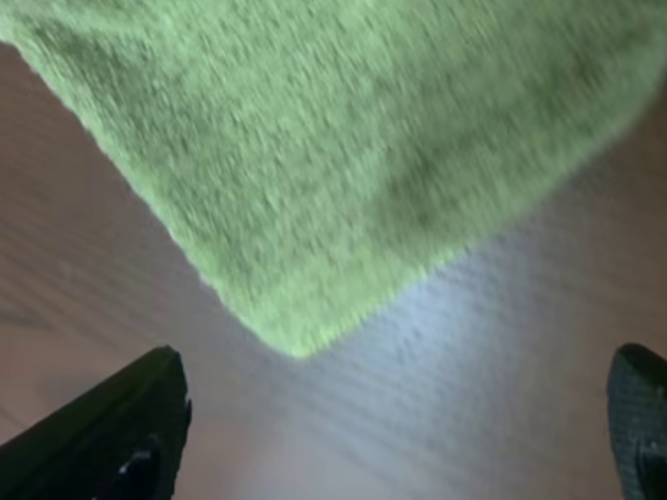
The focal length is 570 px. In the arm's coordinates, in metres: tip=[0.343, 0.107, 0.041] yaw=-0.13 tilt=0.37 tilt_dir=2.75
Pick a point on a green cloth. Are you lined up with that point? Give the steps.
Green cloth: pixel (345, 44)
Going straight down, the gripper lands at: (467, 252)
Error right in the image ~ -0.031 m
Error up in the image ~ 0.049 m
Image right, in the arm's axes = (cos(yaw), sin(yaw)) = (cos(-0.13), sin(-0.13)) = (0.992, -0.130)
Image up, in the arm's axes = (-sin(yaw), cos(yaw)) = (0.130, 0.992)
Move = error right * image right + error up * image up = -0.031 * (0.992, -0.130) + 0.049 * (0.130, 0.992) = (-0.024, 0.053) m
Goal = tip + move = (0.343, 0.107) + (-0.024, 0.053) = (0.319, 0.160) m
Length of the move = sqrt((-0.024)**2 + 0.053**2) = 0.058 m
Lined up (within 0.02 m)? 0.058 >= 0.02, so no
